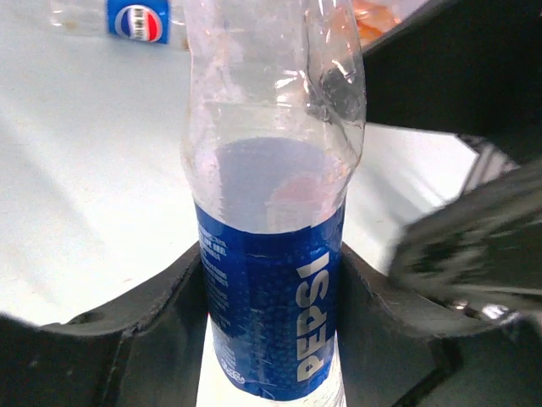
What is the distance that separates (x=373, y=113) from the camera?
143 mm

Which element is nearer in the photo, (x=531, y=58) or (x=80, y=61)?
(x=531, y=58)

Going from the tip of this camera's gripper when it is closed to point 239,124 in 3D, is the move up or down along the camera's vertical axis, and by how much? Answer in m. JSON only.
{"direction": "up", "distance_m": 0.036}

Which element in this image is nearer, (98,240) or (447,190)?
(98,240)

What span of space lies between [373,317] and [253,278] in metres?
0.035

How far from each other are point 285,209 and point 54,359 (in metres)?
0.056

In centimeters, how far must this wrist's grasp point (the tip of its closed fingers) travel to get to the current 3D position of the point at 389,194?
39.9

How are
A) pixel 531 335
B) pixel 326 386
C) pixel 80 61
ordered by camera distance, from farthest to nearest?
pixel 80 61 > pixel 326 386 > pixel 531 335

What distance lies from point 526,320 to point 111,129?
1.470ft

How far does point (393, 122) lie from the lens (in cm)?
14.7

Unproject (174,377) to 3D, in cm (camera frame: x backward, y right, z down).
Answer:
(-8.2, -2.2, 3.9)

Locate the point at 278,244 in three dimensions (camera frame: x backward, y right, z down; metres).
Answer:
(-0.091, 0.002, 0.010)

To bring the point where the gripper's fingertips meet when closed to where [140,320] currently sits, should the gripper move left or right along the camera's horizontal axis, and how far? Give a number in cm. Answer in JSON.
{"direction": "left", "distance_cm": 2.7}

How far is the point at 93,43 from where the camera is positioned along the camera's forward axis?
478mm

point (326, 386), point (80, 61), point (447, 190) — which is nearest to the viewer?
point (326, 386)

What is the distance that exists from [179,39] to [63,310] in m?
0.375

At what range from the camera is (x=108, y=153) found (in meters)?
0.402

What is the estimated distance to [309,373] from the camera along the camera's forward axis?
11.9 cm

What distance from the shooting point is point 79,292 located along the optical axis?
322mm

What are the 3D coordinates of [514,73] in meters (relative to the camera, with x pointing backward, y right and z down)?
(-0.141, 0.097, -0.052)

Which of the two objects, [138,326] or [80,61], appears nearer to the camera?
[138,326]

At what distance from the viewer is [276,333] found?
10.7 cm

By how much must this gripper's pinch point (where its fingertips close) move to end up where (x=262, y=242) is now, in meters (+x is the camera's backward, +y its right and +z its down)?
(0.058, -0.003, -0.008)

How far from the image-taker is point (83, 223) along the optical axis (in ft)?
1.163

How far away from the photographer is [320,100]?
0.082 meters

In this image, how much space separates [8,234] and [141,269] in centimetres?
11.9

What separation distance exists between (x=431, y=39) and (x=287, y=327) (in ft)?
0.366
